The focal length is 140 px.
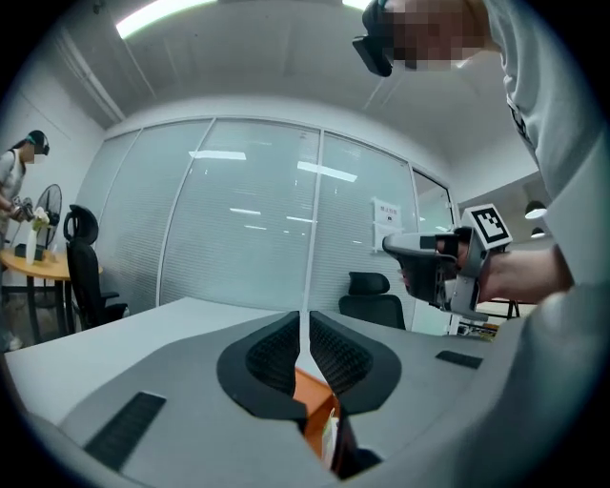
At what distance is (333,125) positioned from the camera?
1.401 m

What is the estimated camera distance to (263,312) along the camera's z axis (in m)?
0.894

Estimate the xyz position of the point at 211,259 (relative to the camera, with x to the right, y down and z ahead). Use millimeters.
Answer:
(-720, 127, 968)

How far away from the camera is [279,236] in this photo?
108.8 cm

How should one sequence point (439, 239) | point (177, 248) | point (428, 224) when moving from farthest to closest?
point (428, 224) → point (177, 248) → point (439, 239)

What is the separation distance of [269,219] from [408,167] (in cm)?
189.4

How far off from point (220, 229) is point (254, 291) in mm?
542

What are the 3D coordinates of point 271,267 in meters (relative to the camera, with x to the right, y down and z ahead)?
(-0.262, 0.181, 1.041)

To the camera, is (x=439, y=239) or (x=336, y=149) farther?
(x=336, y=149)

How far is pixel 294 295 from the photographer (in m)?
1.040

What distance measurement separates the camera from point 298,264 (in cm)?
108.2

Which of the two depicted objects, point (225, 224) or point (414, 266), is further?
point (225, 224)

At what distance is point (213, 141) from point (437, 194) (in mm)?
3039

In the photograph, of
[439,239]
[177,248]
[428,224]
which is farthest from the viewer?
[428,224]

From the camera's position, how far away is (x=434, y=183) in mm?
1751

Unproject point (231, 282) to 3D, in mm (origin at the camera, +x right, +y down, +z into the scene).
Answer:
(-556, 293, 972)

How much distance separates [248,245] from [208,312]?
531 millimetres

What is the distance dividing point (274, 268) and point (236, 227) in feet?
1.414

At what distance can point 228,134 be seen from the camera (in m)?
1.147

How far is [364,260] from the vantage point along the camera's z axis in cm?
120.4

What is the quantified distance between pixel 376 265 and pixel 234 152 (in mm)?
1680

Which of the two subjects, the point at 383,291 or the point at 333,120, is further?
the point at 333,120

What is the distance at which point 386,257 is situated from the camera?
49.61 inches
